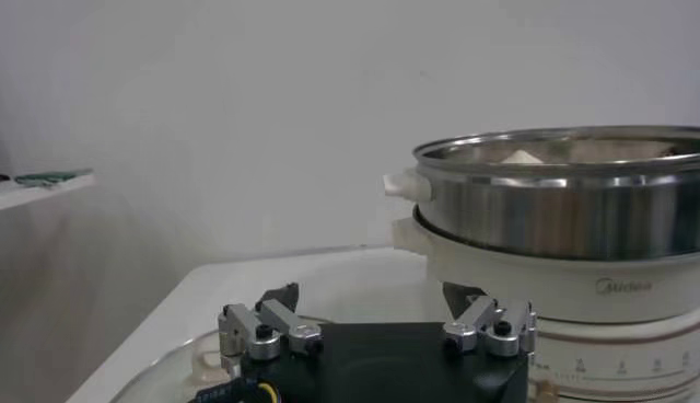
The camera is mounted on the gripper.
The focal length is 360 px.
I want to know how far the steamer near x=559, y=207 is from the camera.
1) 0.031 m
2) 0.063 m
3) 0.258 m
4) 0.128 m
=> 3
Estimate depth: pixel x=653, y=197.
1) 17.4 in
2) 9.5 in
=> 2
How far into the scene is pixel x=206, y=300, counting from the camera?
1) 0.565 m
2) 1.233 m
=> 1
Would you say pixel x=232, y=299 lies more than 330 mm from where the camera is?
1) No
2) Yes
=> 2
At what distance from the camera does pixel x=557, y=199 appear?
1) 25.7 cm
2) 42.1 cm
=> 1
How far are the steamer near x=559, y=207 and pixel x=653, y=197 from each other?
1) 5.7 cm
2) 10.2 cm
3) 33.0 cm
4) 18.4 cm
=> 1
